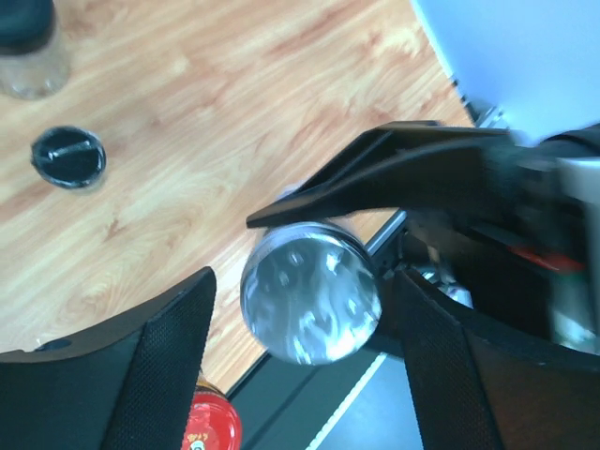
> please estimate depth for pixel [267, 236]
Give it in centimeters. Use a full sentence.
Pixel [267, 236] appears at a camera distance of 15 centimeters.
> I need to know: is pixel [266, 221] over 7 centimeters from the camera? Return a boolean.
true
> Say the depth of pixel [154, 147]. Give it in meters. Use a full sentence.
From the viewpoint of this photo, pixel [154, 147] is 0.36 meters away.
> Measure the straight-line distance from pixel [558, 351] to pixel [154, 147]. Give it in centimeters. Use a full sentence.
Measured in 3D, the distance from pixel [558, 351] to pixel [154, 147] is 36 centimeters.
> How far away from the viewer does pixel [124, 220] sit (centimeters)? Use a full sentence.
The distance from the camera to pixel [124, 220] is 34 centimeters.
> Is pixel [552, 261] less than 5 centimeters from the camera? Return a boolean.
false
